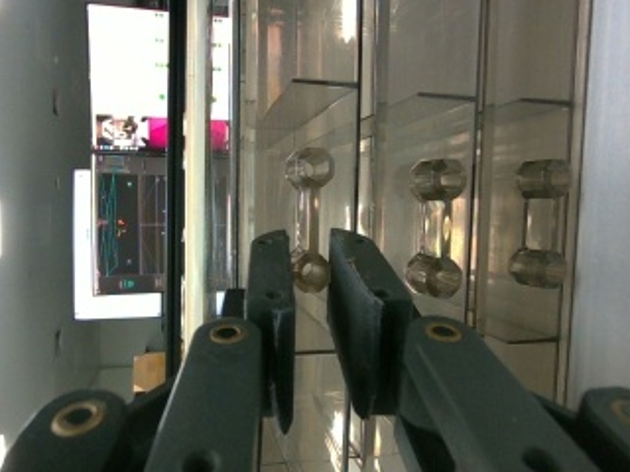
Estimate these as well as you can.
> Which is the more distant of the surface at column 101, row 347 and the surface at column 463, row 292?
the surface at column 101, row 347
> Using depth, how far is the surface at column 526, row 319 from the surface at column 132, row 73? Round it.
169 cm
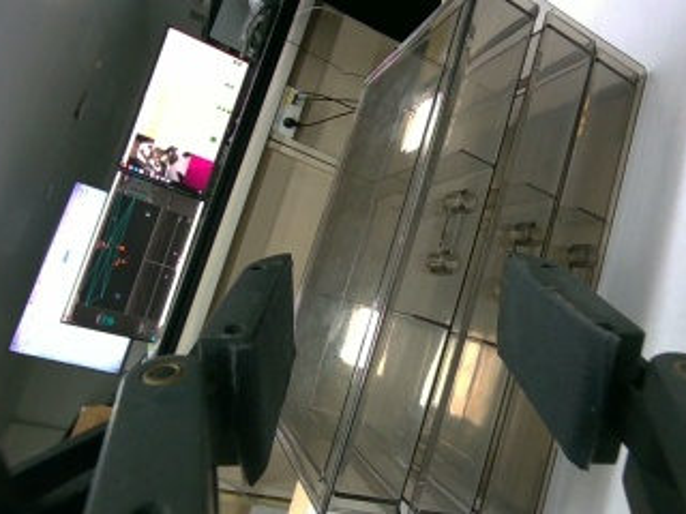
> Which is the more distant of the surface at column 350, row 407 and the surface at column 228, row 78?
the surface at column 228, row 78
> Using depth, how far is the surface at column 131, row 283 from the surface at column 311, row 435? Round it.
153 cm
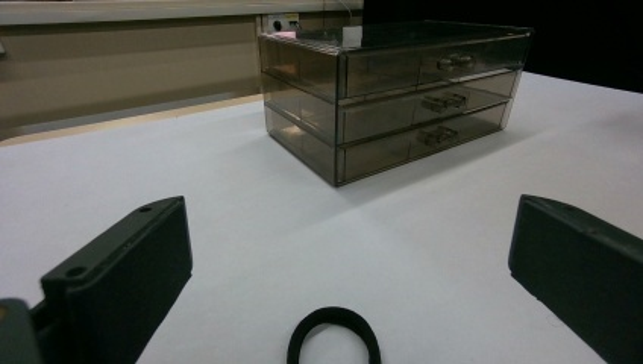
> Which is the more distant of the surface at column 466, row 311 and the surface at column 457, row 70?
the surface at column 457, row 70
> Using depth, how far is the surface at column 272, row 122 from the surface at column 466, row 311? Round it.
25 cm
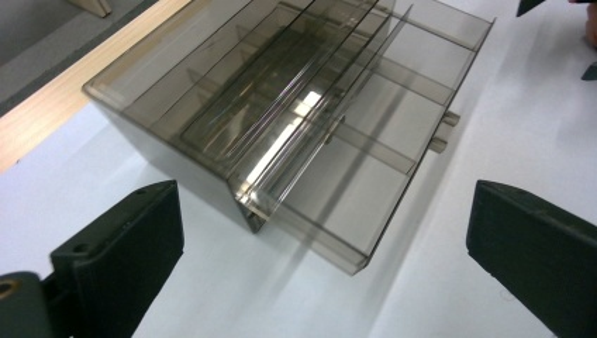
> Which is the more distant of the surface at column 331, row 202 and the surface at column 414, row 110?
the surface at column 414, row 110
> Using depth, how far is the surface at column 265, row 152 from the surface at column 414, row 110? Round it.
19 cm
